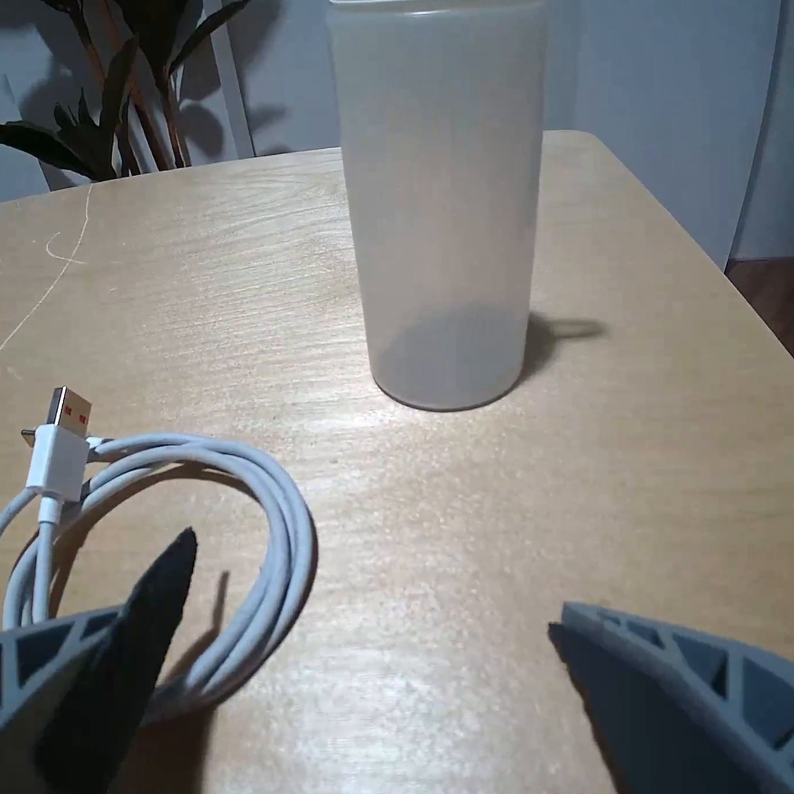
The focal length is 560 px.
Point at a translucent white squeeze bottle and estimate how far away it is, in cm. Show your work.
Location: (437, 197)
Edges: (340, 146), (542, 141)
Apparent size = √((542 - 340)² + (146 - 141)²) = 202 px
Actual size ≈ 4.8 cm
Distance from the camera = focal length · actual size / apparent size = 560 · 4.8 / 202 = 13.3 cm
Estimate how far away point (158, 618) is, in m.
0.100
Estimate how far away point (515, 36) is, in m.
0.105
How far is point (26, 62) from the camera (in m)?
1.112
